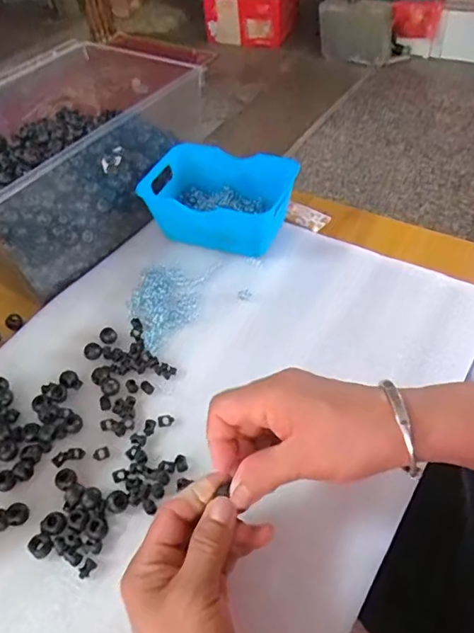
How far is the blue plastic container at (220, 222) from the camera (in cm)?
55.1
